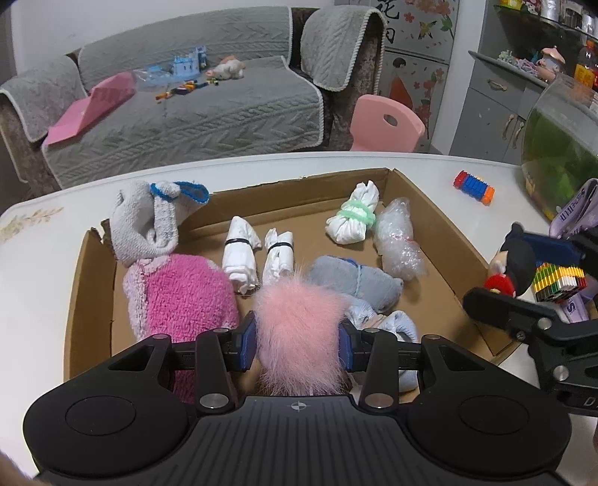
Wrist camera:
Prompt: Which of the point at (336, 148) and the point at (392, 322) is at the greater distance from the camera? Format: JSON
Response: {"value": "point at (336, 148)"}

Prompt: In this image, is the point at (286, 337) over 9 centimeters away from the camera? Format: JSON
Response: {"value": true}

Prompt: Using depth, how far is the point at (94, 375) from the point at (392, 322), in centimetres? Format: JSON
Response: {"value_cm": 15.1}

